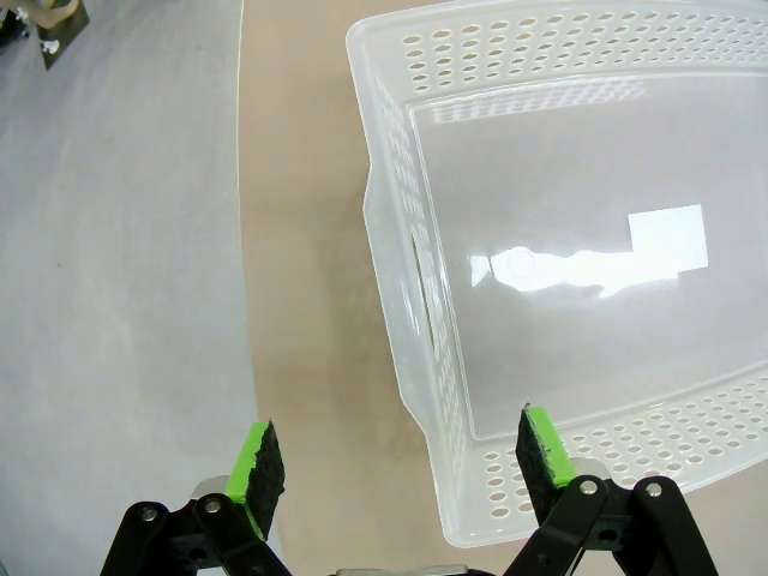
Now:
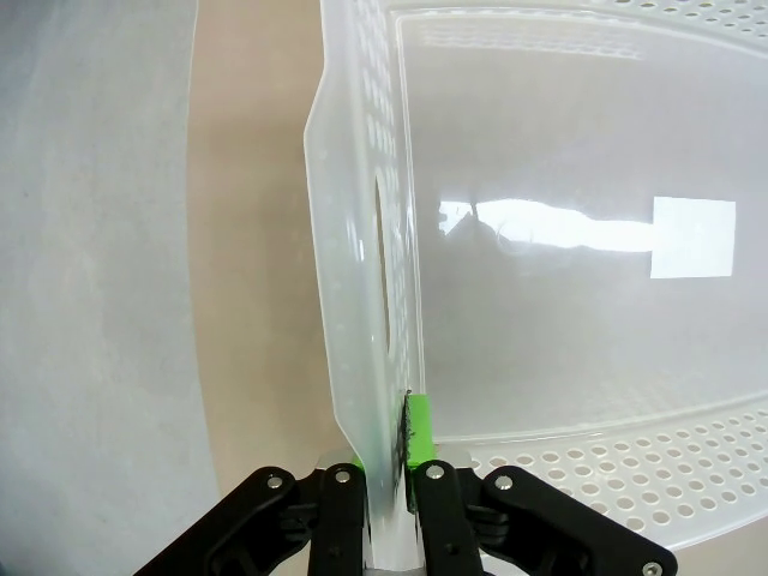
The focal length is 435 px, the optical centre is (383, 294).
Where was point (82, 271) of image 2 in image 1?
[118, 338]
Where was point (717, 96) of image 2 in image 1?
[675, 125]
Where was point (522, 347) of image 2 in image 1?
[536, 353]
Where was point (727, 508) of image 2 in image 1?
[727, 465]
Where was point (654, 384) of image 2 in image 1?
[653, 375]
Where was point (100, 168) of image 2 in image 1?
[131, 238]
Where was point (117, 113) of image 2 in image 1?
[145, 185]
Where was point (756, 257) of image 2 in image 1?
[729, 255]
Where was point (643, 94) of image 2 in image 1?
[612, 135]
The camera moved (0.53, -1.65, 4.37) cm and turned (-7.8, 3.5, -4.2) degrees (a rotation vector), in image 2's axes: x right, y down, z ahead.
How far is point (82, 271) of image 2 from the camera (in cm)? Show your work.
Same point in image 1: (118, 338)
Lens distortion: too large to triangulate
Depth by eye: about 105.5 cm
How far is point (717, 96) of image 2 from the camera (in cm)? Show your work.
Same point in image 1: (675, 125)
Lens distortion: too large to triangulate
Depth by eye: about 13.9 cm
